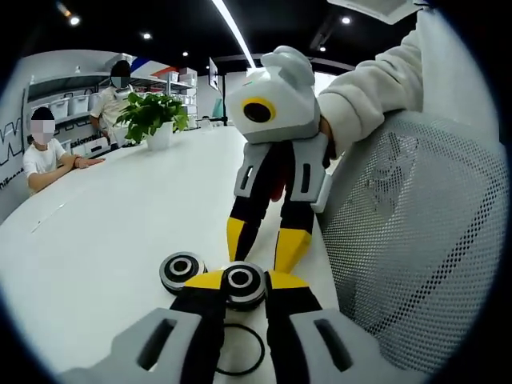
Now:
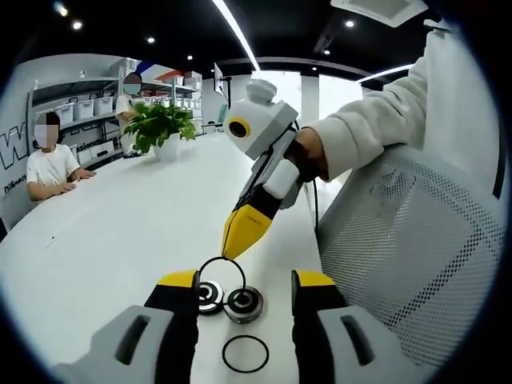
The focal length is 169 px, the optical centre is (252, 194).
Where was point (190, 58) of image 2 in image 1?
[185, 54]
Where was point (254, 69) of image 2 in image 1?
[249, 66]
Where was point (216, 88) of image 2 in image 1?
[211, 83]
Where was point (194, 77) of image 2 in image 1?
[189, 73]
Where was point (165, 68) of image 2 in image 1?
[160, 64]
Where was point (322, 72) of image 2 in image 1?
[317, 69]
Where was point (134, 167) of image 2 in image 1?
[125, 157]
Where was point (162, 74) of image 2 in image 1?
[157, 70]
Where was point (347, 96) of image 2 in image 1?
hidden
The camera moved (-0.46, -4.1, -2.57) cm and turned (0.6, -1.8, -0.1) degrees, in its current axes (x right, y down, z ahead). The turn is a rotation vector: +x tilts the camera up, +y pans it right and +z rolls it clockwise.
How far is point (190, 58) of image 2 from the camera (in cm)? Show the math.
In image 1: (185, 54)
Lens distortion: too large to triangulate
Estimated depth: about 317.2 cm
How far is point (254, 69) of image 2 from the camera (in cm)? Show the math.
In image 1: (249, 66)
Lens distortion: too large to triangulate
Estimated depth: about 432.3 cm
